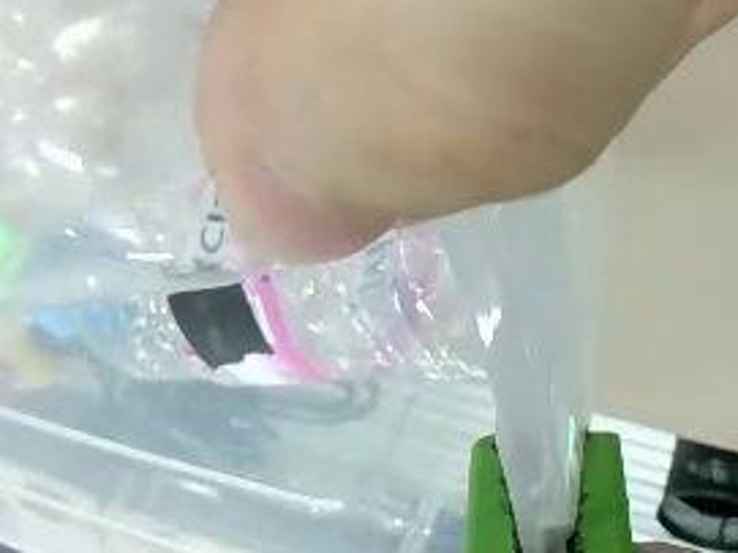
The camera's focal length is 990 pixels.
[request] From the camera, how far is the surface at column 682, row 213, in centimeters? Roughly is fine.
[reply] 34 cm
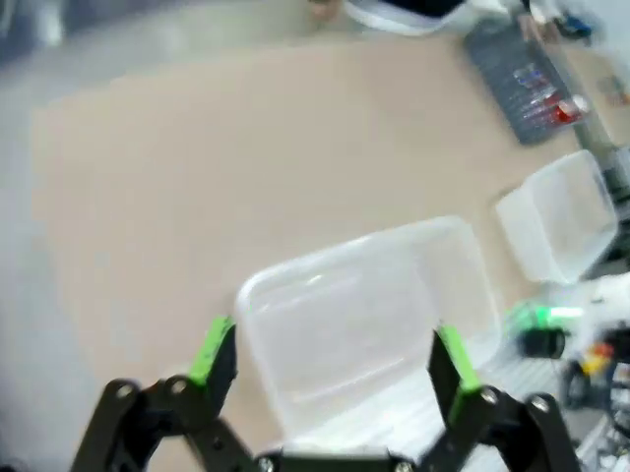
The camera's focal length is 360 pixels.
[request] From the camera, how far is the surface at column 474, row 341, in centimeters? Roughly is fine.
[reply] 50 cm
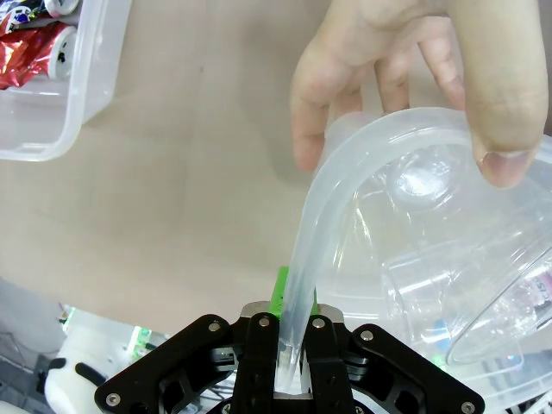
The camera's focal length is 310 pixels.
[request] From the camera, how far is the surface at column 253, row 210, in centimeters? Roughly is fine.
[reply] 31 cm
